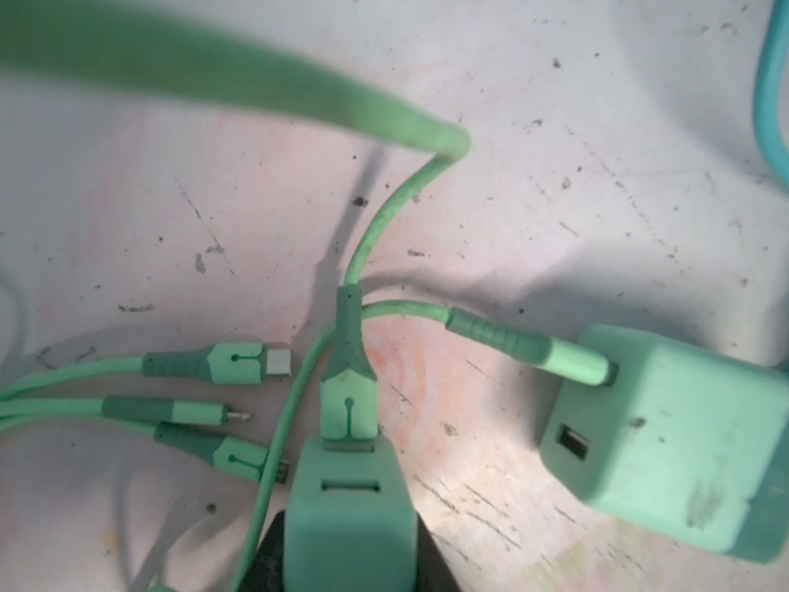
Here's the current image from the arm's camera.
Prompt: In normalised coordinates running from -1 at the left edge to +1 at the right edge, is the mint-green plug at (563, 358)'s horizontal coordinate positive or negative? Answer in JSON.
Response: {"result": "positive"}

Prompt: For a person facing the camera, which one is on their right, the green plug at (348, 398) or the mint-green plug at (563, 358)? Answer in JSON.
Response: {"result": "the green plug"}

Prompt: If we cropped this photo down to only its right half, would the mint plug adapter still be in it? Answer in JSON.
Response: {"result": "yes"}

